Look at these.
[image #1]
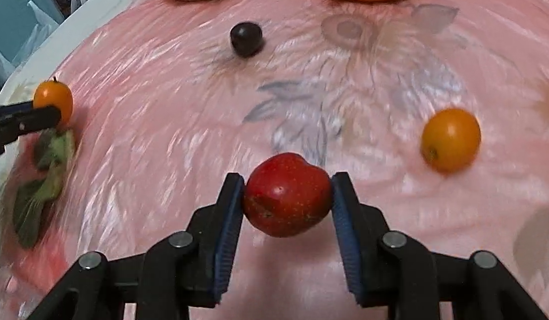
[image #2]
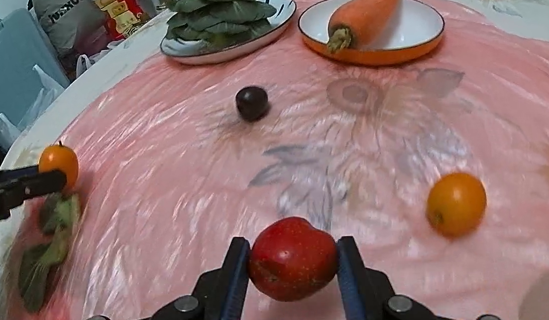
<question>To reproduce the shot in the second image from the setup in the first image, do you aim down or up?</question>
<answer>up</answer>
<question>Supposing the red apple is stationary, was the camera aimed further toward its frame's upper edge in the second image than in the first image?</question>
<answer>yes</answer>
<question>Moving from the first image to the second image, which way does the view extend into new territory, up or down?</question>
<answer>up</answer>
